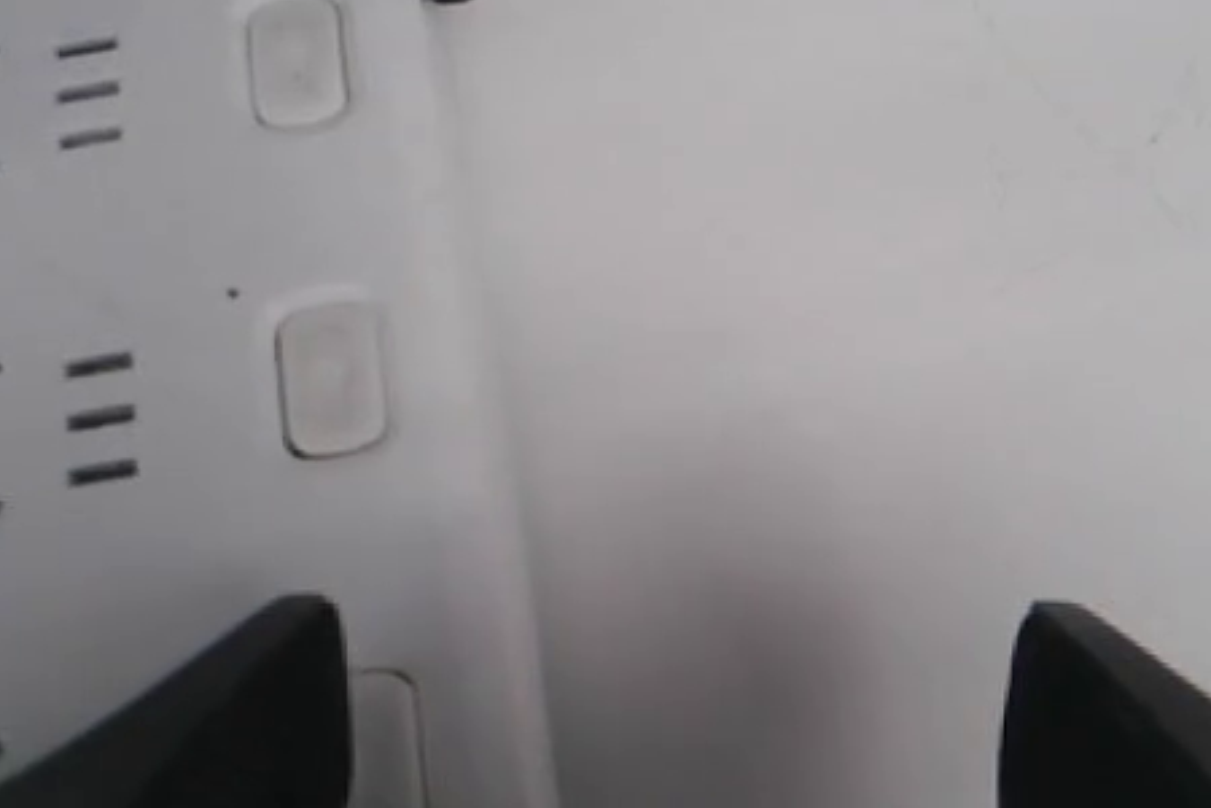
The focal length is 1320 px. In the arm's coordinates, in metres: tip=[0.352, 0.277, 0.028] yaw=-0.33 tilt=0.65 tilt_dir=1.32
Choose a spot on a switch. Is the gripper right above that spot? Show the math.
Switch: at (300, 90)
Where the gripper would land: (685, 767)
Offset right in the picture ≈ -0.046 m
Offset up in the picture ≈ 0.075 m
Picture right, in the arm's axes = (cos(yaw), sin(yaw)) = (cos(-0.33), sin(-0.33)) = (0.946, -0.324)
Picture up, in the arm's axes = (-sin(yaw), cos(yaw)) = (0.324, 0.946)
Move = offset right × picture right + offset up × picture up = -0.046 × (0.946, -0.324) + 0.075 × (0.324, 0.946) = (-0.019, 0.086) m
New position = tip + move = (0.352, 0.277) + (-0.019, 0.086) = (0.333, 0.363) m
Distance to move = √((-0.019)² + 0.086²) = 0.088 m
Lined up (within 0.02 m)? 0.088 ≥ 0.02, so no
